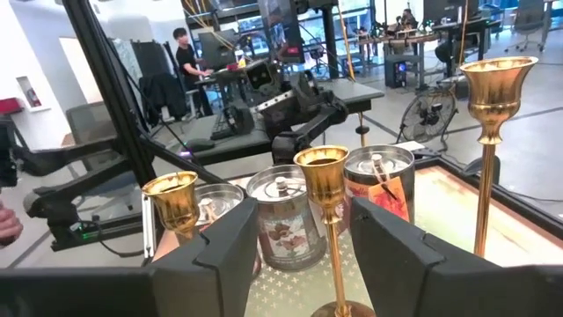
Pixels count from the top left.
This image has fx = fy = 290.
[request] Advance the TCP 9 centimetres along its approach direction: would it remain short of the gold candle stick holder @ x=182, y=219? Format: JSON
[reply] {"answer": false}
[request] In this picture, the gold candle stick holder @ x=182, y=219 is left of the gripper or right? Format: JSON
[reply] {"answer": "left"}
